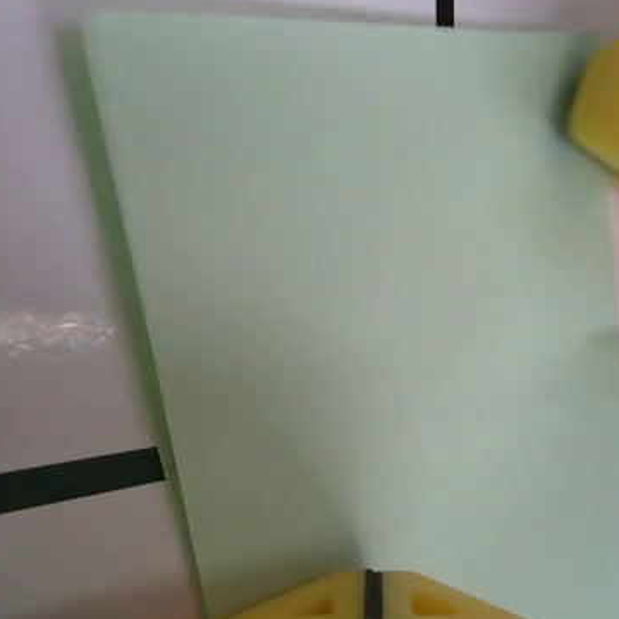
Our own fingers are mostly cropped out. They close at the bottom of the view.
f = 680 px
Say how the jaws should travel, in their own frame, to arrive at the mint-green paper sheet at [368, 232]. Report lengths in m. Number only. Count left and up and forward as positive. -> [+0.001, +0.046, +0.022]
